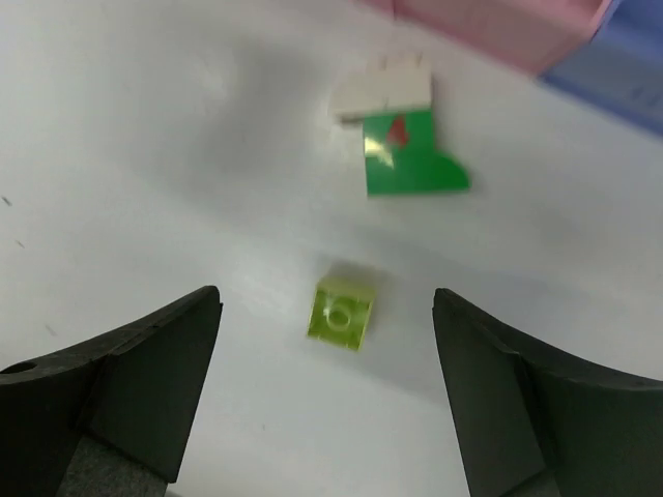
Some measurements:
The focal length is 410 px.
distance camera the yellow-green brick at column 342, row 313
0.218 meters

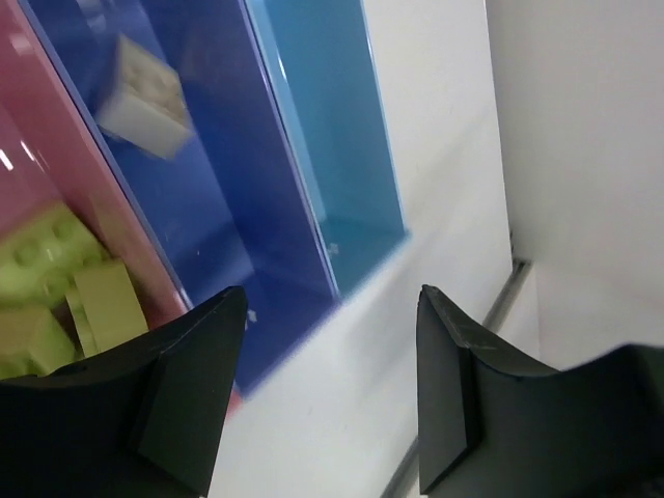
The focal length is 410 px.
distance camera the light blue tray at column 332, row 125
0.259 meters

